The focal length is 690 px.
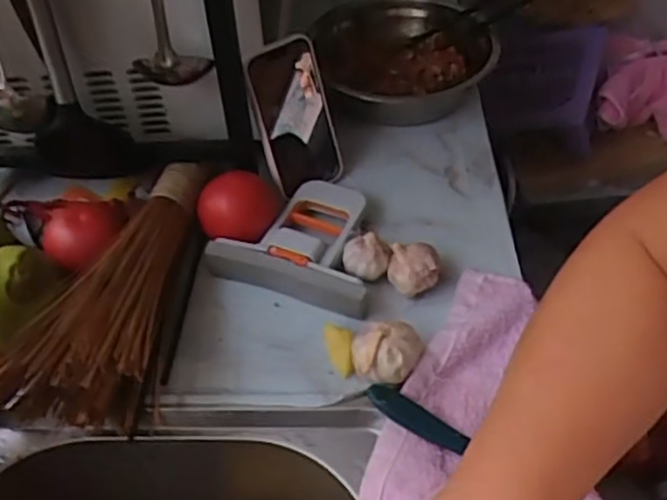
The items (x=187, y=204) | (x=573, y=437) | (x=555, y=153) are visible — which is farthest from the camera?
(x=555, y=153)

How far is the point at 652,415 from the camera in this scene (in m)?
0.319

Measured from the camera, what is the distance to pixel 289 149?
646 millimetres

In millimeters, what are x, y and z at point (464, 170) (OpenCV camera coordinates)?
(130, -80, 696)

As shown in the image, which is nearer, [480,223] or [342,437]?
[342,437]

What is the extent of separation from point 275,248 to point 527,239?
2.497 ft

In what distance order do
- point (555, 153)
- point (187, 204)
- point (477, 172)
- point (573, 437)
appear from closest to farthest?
point (573, 437)
point (187, 204)
point (477, 172)
point (555, 153)

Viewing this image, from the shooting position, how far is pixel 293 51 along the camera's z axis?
1.992ft

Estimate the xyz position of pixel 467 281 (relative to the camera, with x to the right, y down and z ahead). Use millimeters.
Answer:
(114, 26, 595)

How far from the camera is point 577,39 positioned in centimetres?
111.5

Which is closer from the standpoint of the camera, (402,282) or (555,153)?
(402,282)

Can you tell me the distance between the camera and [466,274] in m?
0.597

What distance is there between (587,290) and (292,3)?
81.9 centimetres

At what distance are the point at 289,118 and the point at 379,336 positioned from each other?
0.232 m

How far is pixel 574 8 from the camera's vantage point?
1083 mm

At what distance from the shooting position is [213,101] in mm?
639

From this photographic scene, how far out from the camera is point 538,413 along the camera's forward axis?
0.301 meters

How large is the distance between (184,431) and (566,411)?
0.320 m

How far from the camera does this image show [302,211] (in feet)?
2.088

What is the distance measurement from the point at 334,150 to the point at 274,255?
0.140 metres

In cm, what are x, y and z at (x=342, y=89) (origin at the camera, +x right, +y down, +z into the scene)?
(0.8, -15.9, 68.7)

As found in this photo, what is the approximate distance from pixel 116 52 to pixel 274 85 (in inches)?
5.46

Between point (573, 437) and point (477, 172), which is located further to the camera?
point (477, 172)
